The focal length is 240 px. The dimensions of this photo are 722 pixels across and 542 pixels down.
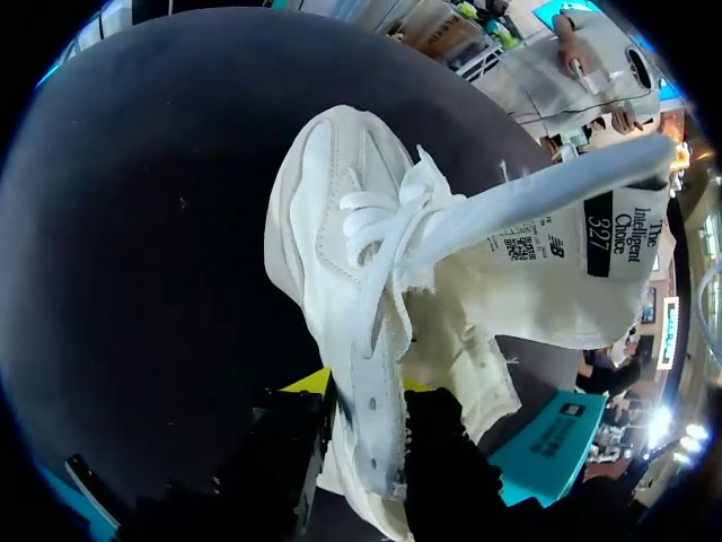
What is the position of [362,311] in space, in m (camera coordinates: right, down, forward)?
(0.001, 0.012, 0.083)

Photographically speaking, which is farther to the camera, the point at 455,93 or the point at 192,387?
the point at 455,93

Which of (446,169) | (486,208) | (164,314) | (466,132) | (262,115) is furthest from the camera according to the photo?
(466,132)

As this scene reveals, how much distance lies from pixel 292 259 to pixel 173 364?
0.357 ft

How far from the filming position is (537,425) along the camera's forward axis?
0.882 feet

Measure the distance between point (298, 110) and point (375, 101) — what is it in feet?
0.287

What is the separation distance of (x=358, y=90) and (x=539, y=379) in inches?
20.10

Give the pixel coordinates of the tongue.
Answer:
[540,210]

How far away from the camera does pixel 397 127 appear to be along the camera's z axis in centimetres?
20.7

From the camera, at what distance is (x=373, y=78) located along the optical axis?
8.05 inches

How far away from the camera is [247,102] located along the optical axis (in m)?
0.144

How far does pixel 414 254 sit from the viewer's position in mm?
83

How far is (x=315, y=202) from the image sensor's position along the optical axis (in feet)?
0.353

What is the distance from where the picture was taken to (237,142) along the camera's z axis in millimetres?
141

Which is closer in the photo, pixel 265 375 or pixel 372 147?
pixel 372 147

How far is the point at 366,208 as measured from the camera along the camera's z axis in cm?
10.2

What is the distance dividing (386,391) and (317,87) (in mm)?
246

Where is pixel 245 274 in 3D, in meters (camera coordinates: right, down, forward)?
(-0.072, -0.001, 0.140)
